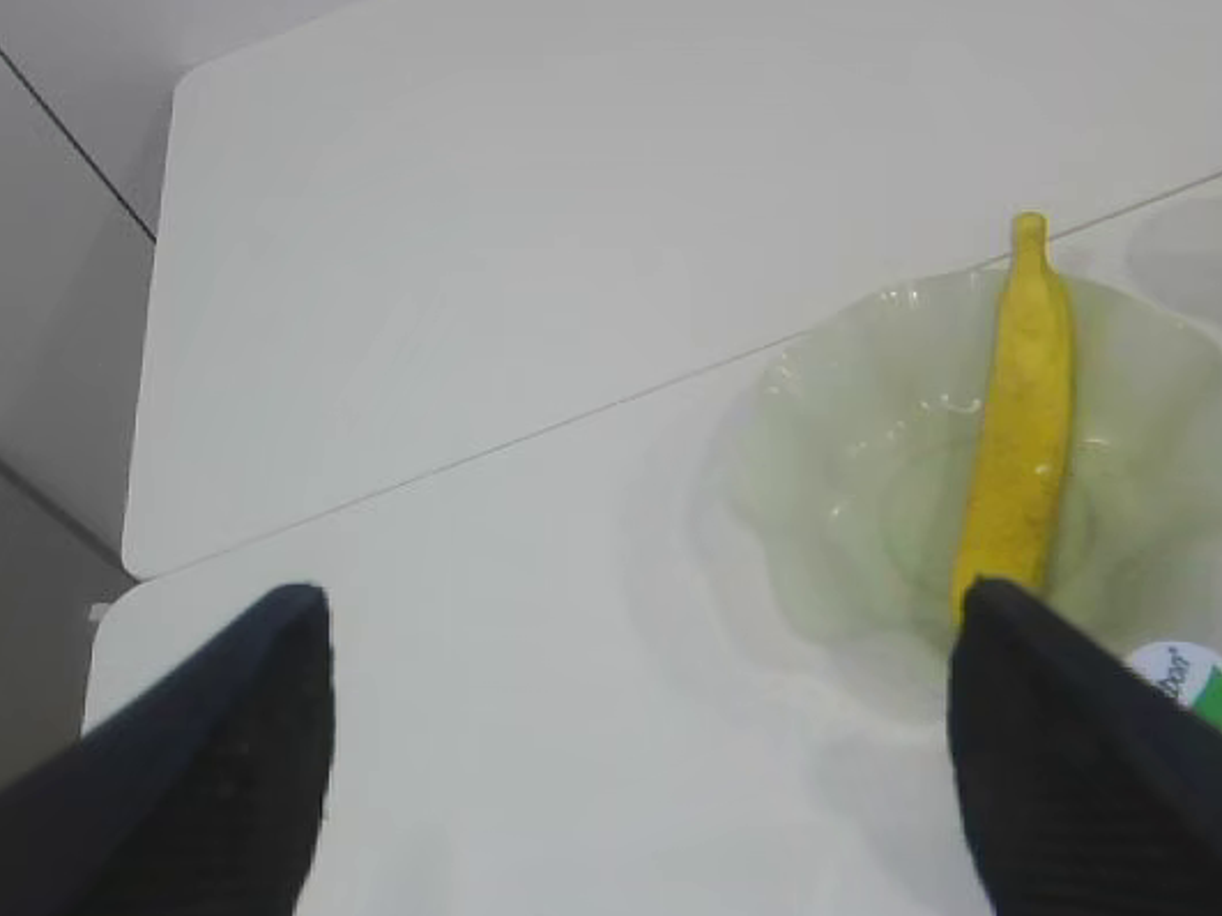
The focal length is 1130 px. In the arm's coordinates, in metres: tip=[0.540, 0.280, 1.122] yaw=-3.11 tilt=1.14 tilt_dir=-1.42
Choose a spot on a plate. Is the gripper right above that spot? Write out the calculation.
Plate: pixel (848, 518)
Going straight down, the gripper lands: below the image
Gap right in the image: about 0.015 m
Gap up in the image: about 0.259 m
Image right, in the arm's axes = (cos(yaw), sin(yaw)) = (cos(-3.11), sin(-3.11)) = (-1.000, -0.032)
Image up, in the arm's axes = (-sin(yaw), cos(yaw)) = (0.032, -1.000)
Move = gap right * image right + gap up * image up = 0.015 * (-1.000, -0.032) + 0.259 * (0.032, -1.000) = (-0.007, -0.259) m
New position = tip + move = (0.540, 0.280) + (-0.007, -0.259) = (0.533, 0.021) m
Length of the move = sqrt((-0.007)^2 + (-0.259)^2) = 0.259 m
Lined up (within 0.02 m)? 0.259 >= 0.02, so no
